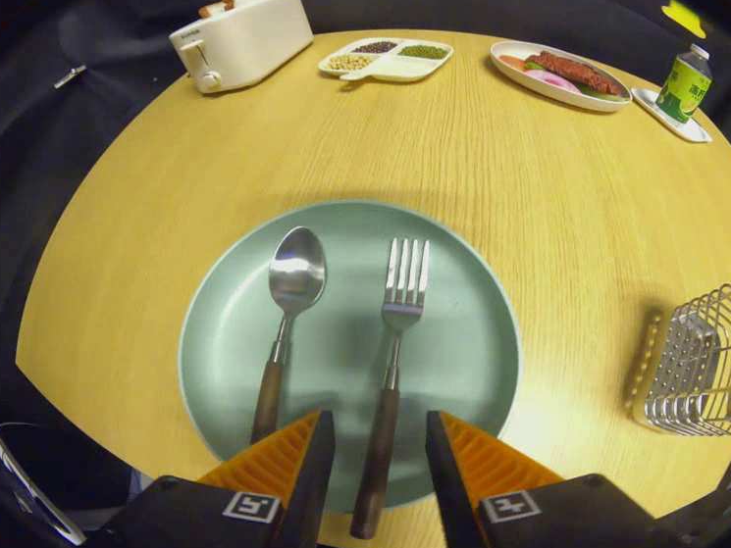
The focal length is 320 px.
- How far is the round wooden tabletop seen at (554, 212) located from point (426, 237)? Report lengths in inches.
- Around 4.5 in.
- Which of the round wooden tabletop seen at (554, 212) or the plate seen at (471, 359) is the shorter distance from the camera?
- Looks like the plate.
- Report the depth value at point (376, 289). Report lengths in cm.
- It's roughly 20.7 cm from the lens.
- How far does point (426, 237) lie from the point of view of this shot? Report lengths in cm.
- Looks like 20.4 cm.
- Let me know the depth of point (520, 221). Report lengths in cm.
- 22.0 cm, roughly.
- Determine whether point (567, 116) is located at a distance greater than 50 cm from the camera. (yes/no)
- No
